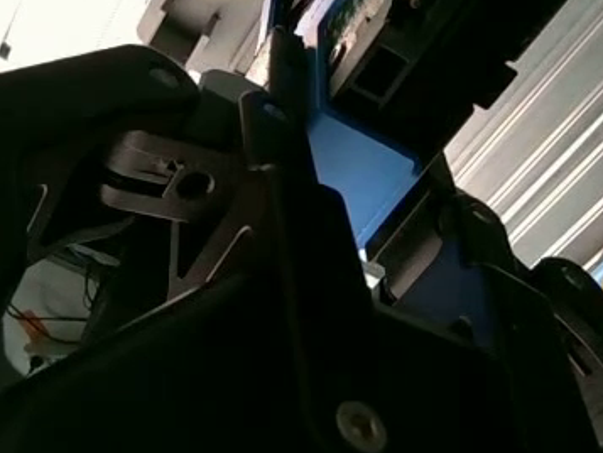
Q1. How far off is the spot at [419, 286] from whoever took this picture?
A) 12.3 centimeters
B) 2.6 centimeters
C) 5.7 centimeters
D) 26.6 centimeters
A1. A) 12.3 centimeters

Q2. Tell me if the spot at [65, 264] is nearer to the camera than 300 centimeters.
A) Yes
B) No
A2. A) Yes

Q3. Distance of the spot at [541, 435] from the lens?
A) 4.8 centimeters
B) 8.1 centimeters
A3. B) 8.1 centimeters

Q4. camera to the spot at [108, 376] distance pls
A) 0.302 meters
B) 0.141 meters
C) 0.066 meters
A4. C) 0.066 meters

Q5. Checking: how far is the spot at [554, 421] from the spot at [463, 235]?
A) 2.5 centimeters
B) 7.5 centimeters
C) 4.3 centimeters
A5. C) 4.3 centimeters

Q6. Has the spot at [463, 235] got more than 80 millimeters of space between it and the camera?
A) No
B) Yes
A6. B) Yes

